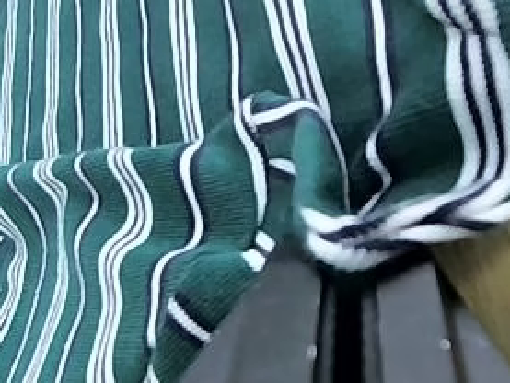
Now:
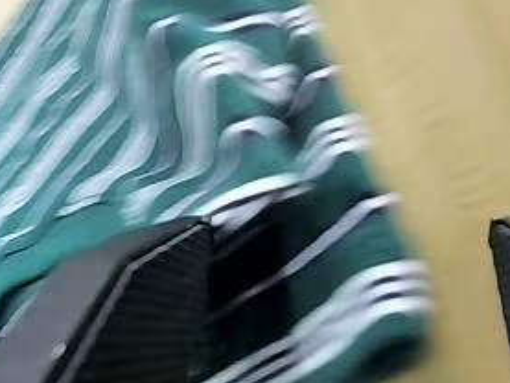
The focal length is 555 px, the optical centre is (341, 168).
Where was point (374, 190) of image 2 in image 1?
moved
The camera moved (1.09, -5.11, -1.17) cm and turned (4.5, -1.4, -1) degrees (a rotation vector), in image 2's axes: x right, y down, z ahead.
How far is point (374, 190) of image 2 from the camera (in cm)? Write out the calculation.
Match in image 1: it moved, so can't triangulate
Depth: about 13.6 cm
